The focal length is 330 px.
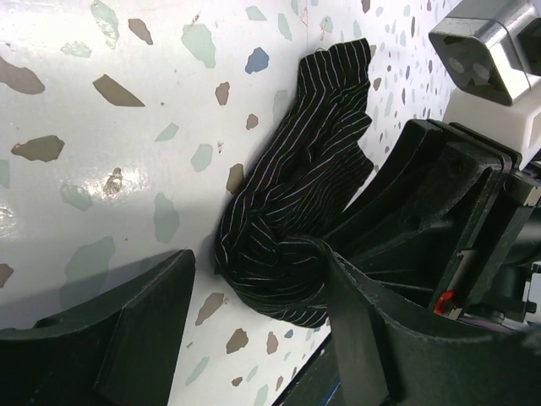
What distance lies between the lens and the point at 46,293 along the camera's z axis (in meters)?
0.107

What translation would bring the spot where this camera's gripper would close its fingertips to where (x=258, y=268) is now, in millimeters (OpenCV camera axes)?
(-1, 7, 16)

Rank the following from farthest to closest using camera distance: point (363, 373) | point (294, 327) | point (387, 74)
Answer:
point (387, 74) > point (294, 327) > point (363, 373)

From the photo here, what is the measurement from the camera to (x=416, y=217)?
0.157m

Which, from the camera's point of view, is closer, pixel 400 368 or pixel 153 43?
pixel 400 368

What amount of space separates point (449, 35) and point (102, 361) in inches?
6.83

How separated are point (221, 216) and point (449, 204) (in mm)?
106

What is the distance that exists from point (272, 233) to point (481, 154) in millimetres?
103

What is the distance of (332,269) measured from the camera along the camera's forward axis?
0.418 feet

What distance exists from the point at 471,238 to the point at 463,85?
0.078m

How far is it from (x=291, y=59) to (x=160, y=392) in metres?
0.173

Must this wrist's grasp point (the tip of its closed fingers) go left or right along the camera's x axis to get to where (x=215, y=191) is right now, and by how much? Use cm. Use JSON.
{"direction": "left", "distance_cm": 2.1}

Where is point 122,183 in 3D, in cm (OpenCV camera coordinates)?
(-5.7, -0.8, 12.1)

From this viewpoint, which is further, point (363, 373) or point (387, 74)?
point (387, 74)

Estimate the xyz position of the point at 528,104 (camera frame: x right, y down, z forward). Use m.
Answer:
(0.109, -0.044, 0.141)

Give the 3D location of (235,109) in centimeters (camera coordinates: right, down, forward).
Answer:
(-2.0, -4.7, 16.1)

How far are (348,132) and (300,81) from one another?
43mm

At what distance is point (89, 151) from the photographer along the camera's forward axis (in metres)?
0.110

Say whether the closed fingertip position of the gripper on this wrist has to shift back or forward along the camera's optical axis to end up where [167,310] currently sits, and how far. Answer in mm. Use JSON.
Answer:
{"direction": "back", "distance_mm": 37}

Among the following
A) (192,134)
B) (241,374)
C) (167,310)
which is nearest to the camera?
(167,310)

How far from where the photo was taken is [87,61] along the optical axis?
104mm

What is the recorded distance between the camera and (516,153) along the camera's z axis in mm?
143

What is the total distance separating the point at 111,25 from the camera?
10.8 centimetres

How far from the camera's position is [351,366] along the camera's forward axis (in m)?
0.099

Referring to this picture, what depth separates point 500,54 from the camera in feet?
0.428

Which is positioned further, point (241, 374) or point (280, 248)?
point (241, 374)

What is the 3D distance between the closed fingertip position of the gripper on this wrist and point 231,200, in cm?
3.7
